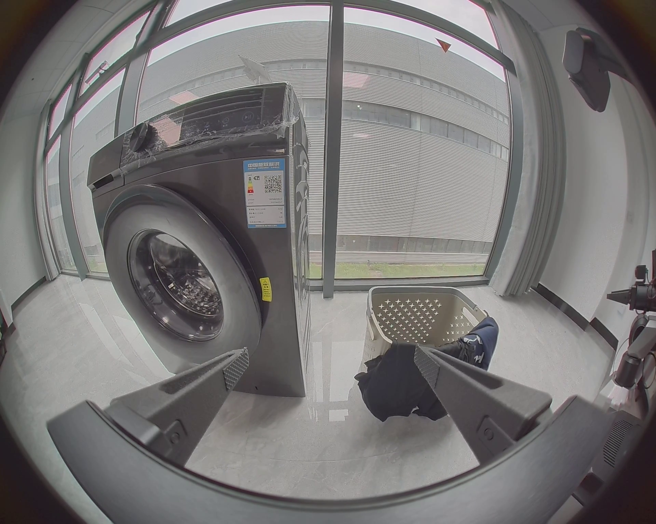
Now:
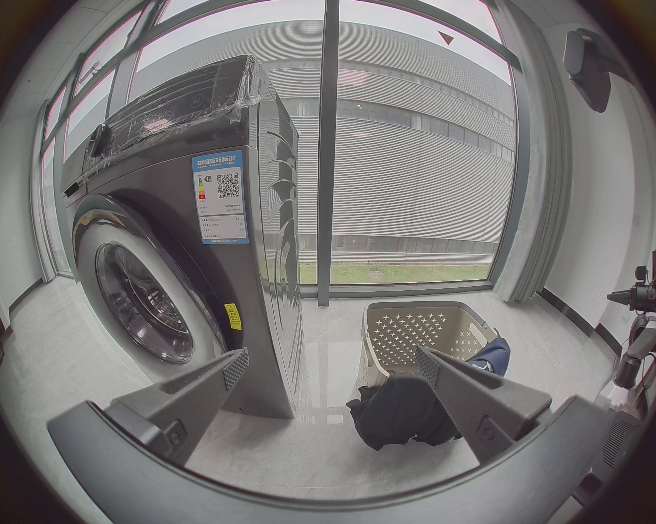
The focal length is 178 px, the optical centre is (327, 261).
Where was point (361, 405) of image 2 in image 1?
[368, 375]
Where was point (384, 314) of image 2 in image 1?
[386, 298]
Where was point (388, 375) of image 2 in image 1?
[392, 341]
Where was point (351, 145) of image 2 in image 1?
[352, 145]
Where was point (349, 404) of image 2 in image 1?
[356, 377]
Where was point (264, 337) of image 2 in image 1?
[290, 308]
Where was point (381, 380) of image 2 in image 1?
[385, 348]
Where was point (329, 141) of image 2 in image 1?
[335, 145]
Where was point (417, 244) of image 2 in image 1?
[415, 241]
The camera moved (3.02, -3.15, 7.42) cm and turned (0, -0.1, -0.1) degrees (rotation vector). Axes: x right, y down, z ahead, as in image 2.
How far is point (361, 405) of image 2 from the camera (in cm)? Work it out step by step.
Match in image 1: (368, 375)
Lens distortion: too large to triangulate
Estimated depth ~ 33.6 cm
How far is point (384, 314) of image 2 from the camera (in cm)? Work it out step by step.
Match in image 1: (386, 298)
Lens distortion: small
Without the rotation = (386, 298) rotated by (0, 0.1, 0.1) degrees = (386, 298)
Parallax in y = 298 - 314 = -16 px
Pixels from centre = 298 - 261 = 37 px
Depth = (focal length * move down - pixels from centre * move ahead) / parallax = (178 * (-3.15) - 37 * 7.42) / (-16) = (-560.7 - 274.54) / (-16) = -835.24 / (-16) = 52.2 cm
